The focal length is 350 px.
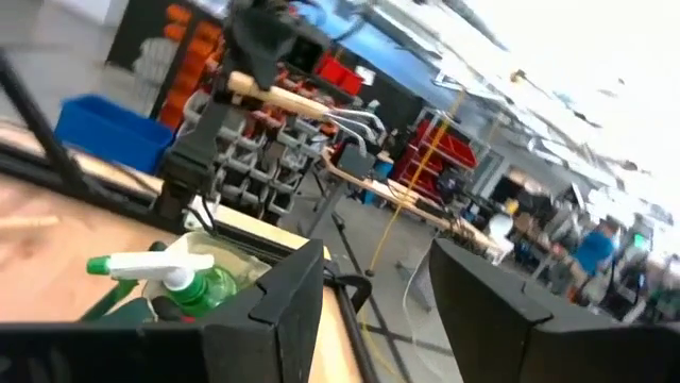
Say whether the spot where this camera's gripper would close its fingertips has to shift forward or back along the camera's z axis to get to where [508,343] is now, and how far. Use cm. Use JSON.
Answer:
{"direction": "back", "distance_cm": 4.6}

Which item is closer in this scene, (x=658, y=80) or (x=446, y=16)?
(x=658, y=80)

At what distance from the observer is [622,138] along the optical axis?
4.93 meters

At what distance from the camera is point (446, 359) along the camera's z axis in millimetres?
2474

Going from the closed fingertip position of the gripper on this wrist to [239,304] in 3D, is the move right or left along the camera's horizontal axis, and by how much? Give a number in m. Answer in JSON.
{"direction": "left", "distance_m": 0.030}

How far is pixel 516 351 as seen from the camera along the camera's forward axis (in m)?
0.06

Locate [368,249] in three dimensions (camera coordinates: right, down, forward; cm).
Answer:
(28.3, 58.6, 360.7)

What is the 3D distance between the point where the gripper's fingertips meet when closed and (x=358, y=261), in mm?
3156

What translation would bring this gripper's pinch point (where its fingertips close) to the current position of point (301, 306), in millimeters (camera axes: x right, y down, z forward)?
(-19, 6, -34)

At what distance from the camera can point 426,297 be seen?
3.16 metres

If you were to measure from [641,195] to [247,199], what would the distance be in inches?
239.72

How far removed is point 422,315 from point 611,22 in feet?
11.31

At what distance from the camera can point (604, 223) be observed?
5.42 m

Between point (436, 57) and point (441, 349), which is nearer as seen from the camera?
point (441, 349)

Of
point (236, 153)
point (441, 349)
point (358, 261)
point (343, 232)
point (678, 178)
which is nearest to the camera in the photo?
point (236, 153)

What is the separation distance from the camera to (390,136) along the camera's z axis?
534.0cm

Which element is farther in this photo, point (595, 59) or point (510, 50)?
point (510, 50)

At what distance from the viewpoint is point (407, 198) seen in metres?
2.68

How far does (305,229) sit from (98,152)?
165.9 cm

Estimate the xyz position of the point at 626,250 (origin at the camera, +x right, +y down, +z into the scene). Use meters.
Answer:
(4.356, 0.867, 5.172)

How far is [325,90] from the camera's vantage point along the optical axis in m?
2.21

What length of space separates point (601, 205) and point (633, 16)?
10.596ft

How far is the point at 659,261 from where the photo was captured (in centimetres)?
493.5

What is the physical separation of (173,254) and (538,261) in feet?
21.66

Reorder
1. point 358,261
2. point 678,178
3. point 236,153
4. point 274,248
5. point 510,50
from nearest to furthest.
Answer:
1. point 274,248
2. point 236,153
3. point 358,261
4. point 510,50
5. point 678,178

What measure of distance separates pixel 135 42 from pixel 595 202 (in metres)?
6.99

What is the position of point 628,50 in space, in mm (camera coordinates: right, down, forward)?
(3050, -1519, 3598)
